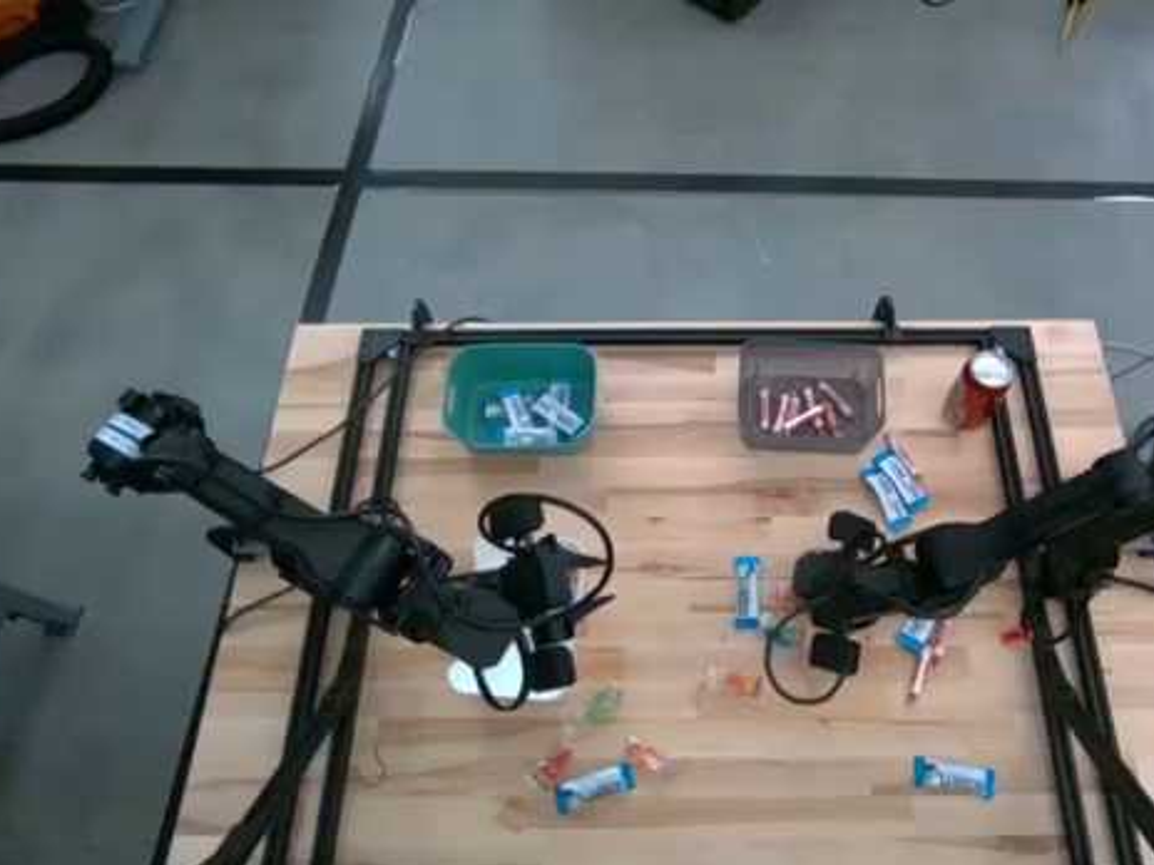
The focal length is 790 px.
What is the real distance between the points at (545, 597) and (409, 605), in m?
0.113
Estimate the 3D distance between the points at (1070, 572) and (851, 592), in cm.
28.8
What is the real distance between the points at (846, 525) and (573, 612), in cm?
35.2
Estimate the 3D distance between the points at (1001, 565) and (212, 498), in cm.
70.6
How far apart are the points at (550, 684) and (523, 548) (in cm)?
13.3
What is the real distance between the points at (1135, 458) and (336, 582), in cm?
68.0
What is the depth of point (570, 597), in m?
0.708
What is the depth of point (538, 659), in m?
0.740
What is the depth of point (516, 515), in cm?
76.2
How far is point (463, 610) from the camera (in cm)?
62.8
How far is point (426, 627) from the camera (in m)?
0.647
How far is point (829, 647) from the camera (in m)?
0.879
